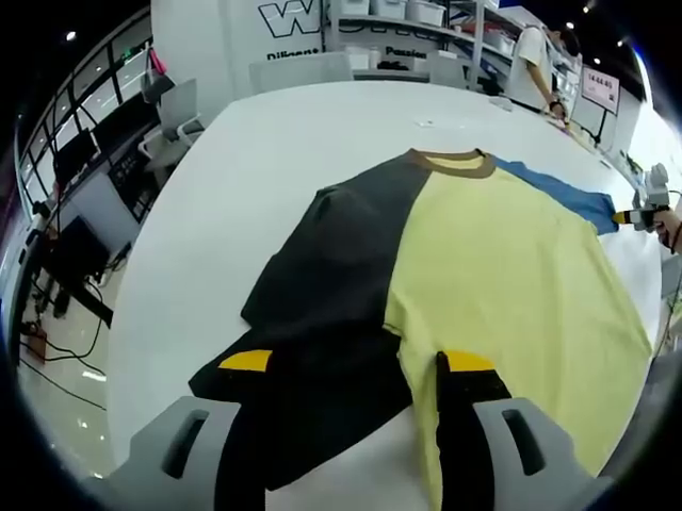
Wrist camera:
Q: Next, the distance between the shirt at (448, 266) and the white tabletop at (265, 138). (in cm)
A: About 33.8cm
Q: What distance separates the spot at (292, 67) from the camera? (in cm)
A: About 68.4cm
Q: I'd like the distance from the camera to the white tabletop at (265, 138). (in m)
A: About 0.325m
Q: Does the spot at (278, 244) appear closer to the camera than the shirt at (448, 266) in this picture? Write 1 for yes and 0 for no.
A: 0
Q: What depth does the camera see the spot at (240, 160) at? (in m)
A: About 0.283m
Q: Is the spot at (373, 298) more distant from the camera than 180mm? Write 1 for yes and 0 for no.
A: 0
